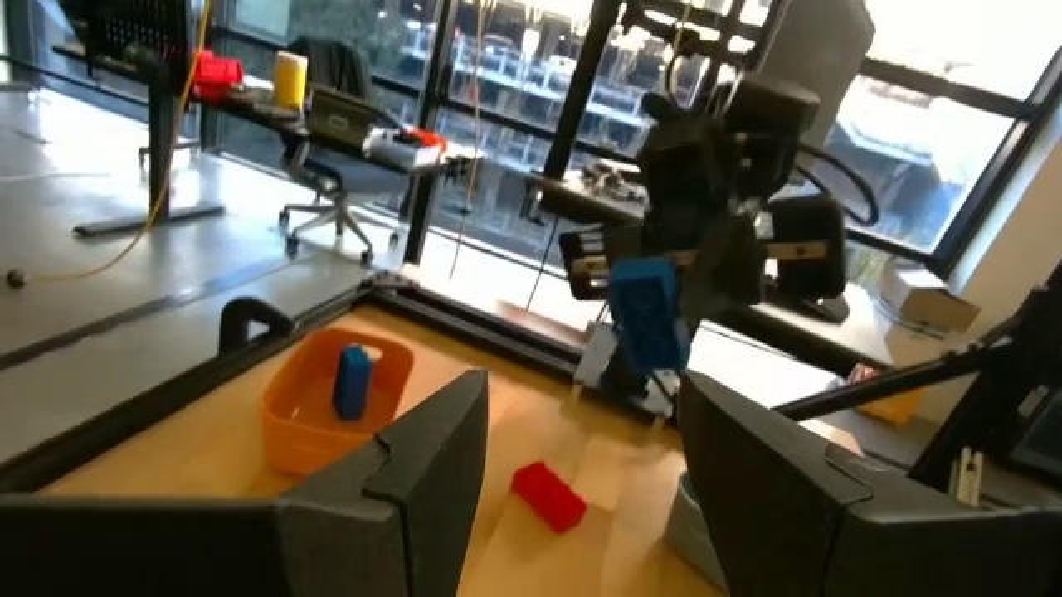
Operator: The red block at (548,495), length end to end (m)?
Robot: About 0.07 meters, I think.
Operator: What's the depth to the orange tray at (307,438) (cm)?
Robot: It's roughly 41 centimeters from the lens.
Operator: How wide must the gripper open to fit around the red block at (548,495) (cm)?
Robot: It measures about 4 centimeters.
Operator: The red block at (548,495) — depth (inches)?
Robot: About 19 inches from the camera.
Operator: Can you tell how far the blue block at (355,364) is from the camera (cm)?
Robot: Estimated at 50 centimeters.
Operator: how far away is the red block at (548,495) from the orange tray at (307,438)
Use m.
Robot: About 0.21 meters, straight-line.
